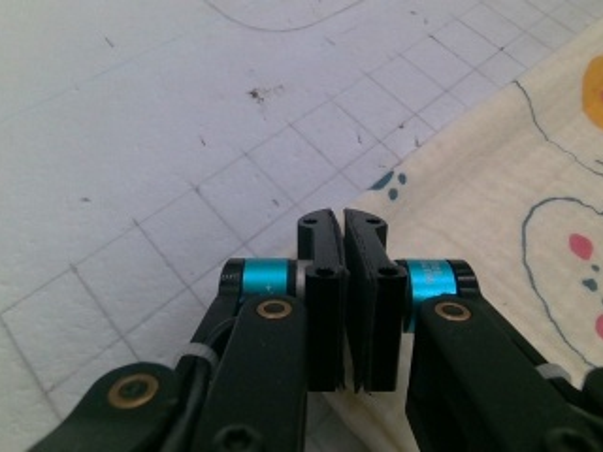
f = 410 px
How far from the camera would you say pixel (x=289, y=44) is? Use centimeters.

15.9 cm

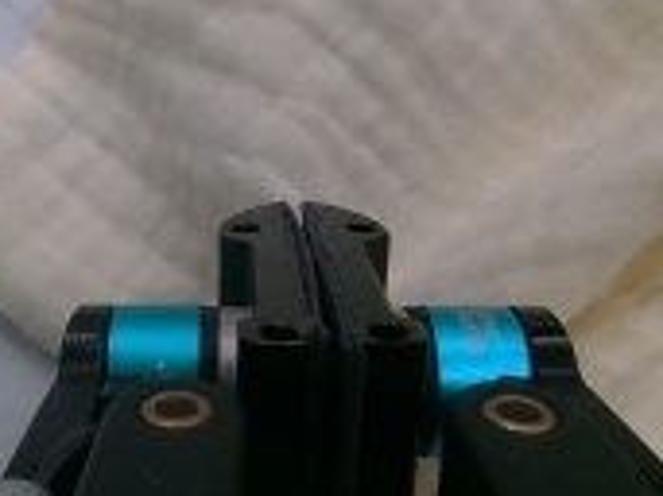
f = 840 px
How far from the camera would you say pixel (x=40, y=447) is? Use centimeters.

7.0 cm

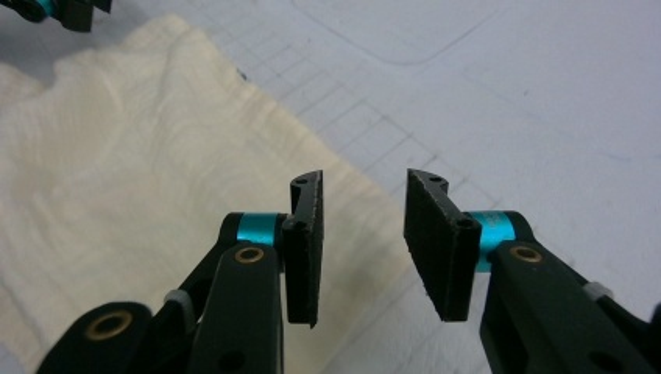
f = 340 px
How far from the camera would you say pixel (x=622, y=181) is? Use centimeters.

16.4 cm

